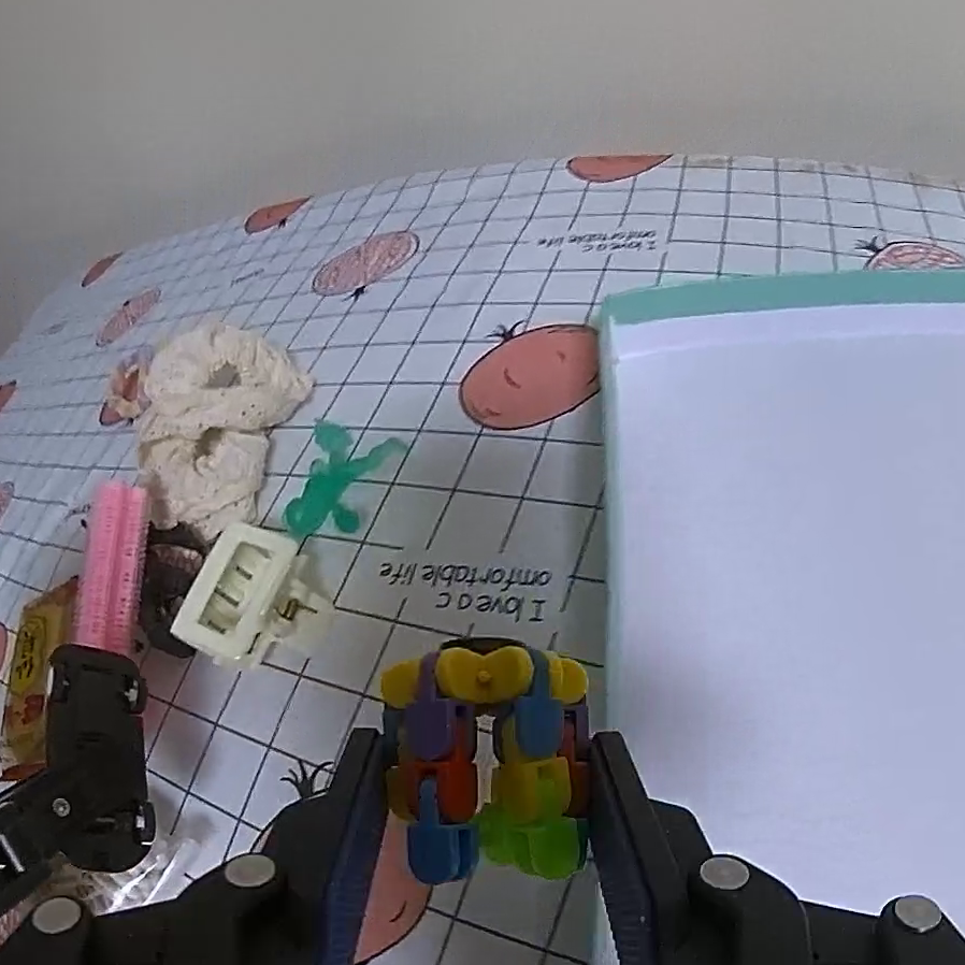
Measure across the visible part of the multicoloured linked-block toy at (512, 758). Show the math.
Actual size: about 3.1 cm
Endpoints: (395, 765), (582, 754)
Size in the image = sqrt((582 - 395)^2 + (765 - 754)^2) = 187 px
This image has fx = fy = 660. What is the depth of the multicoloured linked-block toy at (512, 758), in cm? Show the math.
Depth = focal length * actual size / size in the image = 660 * 3.1 / 187 = 10.9 cm
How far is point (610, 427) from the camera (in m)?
0.24
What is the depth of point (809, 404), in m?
0.23
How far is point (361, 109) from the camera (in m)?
0.41
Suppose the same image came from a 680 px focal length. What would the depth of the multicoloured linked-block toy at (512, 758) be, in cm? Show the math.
Depth = focal length * actual size / size in the image = 680 * 3.1 / 187 = 11.3 cm
